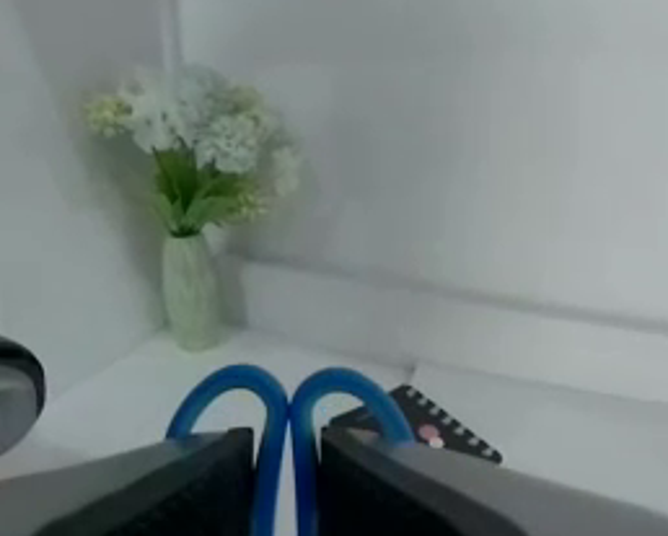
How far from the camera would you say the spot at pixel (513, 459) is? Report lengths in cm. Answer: I'd say 25.8 cm.
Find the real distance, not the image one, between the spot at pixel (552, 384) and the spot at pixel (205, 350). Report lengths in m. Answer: That's roughly 0.342 m.
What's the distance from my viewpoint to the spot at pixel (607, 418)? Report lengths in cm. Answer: 28.9 cm or so.
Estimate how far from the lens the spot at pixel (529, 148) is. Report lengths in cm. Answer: It's about 30.1 cm away.
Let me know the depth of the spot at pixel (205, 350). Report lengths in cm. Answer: The spot at pixel (205, 350) sits about 40.0 cm away.
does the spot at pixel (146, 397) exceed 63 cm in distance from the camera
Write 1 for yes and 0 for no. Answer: 0
